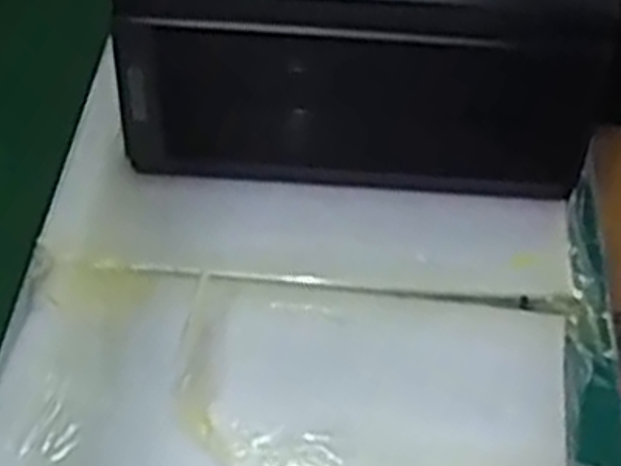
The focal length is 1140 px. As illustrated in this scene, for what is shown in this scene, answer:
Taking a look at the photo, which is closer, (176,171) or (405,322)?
(405,322)

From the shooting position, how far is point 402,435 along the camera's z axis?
2.449 feet

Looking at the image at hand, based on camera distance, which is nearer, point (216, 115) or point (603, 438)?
point (603, 438)

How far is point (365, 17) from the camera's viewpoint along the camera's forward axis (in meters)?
0.773

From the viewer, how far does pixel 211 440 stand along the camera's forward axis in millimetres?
748

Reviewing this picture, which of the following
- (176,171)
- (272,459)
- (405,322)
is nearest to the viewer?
(272,459)

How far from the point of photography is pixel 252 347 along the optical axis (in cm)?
77.1

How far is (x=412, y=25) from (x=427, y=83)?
0.048 meters

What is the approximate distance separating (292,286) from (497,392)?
16.7cm

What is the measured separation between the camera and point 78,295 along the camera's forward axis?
2.665 ft

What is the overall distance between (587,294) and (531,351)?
7.2 centimetres

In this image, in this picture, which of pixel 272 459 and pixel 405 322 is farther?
pixel 405 322

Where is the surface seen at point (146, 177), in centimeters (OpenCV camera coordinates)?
(-12.9, -4.4, 90.6)

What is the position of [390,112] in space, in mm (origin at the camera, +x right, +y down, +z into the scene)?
(58, -87, 825)

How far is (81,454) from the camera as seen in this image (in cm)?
74.1

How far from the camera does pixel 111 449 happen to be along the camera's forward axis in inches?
29.17

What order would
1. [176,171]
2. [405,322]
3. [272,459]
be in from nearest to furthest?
1. [272,459]
2. [405,322]
3. [176,171]

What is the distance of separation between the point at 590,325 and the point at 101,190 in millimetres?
383

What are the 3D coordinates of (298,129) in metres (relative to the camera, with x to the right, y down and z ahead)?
(-0.009, -0.077, 0.846)

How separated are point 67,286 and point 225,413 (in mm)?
156

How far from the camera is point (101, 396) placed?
76.2cm

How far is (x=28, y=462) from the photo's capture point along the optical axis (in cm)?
74.8
